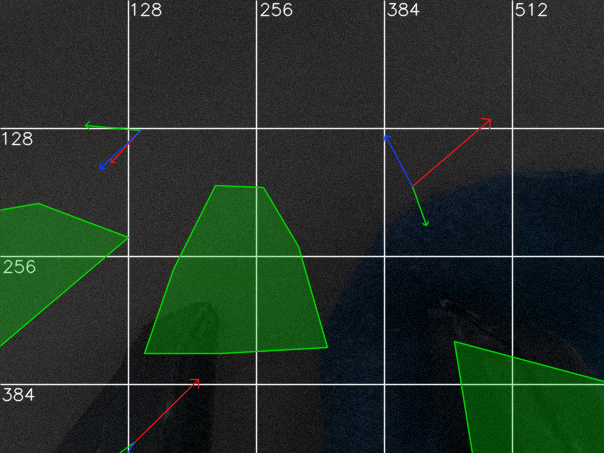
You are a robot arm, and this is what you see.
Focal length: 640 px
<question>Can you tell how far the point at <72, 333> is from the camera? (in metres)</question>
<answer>~0.109 m</answer>
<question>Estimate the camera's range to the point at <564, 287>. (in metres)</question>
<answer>~0.099 m</answer>
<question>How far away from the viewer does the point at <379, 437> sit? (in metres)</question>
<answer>~0.089 m</answer>
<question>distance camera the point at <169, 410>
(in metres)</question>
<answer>~0.069 m</answer>
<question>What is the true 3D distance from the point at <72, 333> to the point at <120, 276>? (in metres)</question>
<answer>~0.013 m</answer>
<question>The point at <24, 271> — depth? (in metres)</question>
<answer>~0.110 m</answer>
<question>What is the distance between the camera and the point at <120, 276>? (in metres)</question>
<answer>~0.114 m</answer>
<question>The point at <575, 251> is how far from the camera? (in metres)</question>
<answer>~0.099 m</answer>
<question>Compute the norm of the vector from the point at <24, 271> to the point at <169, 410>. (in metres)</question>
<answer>~0.055 m</answer>
